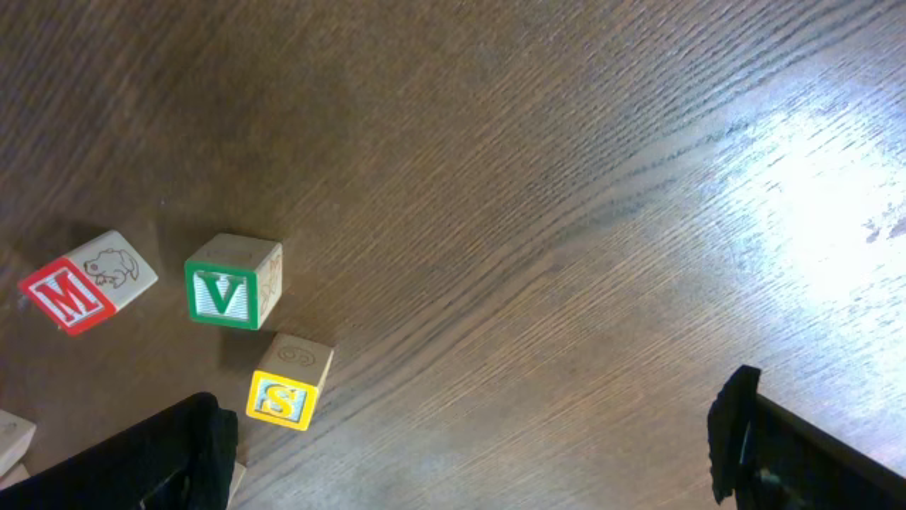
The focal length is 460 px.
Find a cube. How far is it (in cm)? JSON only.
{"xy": [290, 374], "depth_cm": 21.4}
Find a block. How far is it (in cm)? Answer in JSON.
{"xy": [234, 269], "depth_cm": 18.7}
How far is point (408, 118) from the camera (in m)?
0.189
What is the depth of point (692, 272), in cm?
21.7
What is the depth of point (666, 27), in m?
0.172
